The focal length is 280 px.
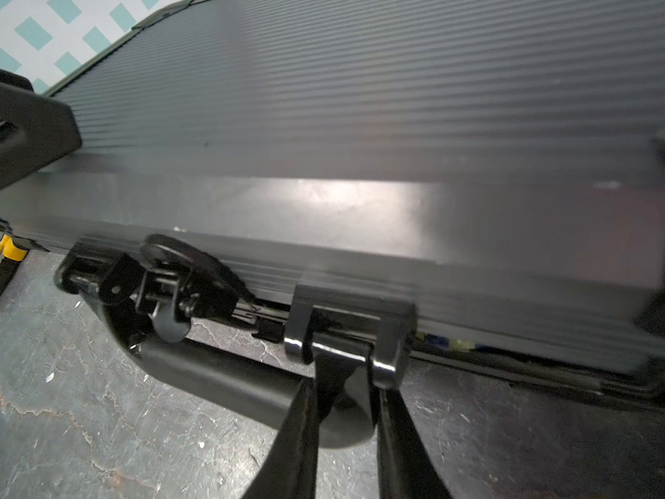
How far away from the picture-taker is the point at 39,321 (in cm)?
29.6

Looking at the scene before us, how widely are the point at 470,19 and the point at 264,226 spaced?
9.2cm

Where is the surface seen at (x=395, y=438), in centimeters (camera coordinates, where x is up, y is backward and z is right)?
(-4.0, -6.5, 1.5)

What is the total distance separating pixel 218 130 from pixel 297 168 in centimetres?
4.0

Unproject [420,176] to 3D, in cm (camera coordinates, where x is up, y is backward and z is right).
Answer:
(1.5, -6.1, 2.0)

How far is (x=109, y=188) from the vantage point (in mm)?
98

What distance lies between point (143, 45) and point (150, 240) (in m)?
0.185

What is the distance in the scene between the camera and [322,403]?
0.082 metres

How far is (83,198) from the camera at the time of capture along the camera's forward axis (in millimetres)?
102

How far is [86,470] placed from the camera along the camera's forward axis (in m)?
0.210

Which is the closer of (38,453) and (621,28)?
(621,28)

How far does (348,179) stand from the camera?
6.6 centimetres

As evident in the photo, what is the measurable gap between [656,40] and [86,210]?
0.172 metres

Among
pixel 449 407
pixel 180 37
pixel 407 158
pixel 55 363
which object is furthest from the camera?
pixel 55 363

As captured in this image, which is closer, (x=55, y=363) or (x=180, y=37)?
(x=180, y=37)

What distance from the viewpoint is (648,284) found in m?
0.045

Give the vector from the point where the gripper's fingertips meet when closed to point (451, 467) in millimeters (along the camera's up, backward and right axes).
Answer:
(-52, -42, 54)

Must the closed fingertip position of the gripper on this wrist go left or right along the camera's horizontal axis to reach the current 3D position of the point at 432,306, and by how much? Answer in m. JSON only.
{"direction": "right", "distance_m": 0.021}

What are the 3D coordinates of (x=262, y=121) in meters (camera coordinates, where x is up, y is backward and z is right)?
(0.038, -0.090, -0.022)

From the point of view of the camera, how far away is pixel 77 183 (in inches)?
4.10

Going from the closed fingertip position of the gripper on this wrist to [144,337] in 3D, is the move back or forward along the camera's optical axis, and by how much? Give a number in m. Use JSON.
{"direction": "forward", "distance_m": 0.029}

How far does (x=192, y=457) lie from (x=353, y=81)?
22.3cm

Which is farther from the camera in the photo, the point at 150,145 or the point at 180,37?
the point at 180,37

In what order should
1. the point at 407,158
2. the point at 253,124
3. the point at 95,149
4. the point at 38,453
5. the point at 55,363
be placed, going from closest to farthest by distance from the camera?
the point at 407,158 → the point at 253,124 → the point at 95,149 → the point at 38,453 → the point at 55,363

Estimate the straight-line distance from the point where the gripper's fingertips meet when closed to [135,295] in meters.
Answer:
0.097

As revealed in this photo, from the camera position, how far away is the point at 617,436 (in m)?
0.122

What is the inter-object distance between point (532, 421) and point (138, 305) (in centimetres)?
17.9
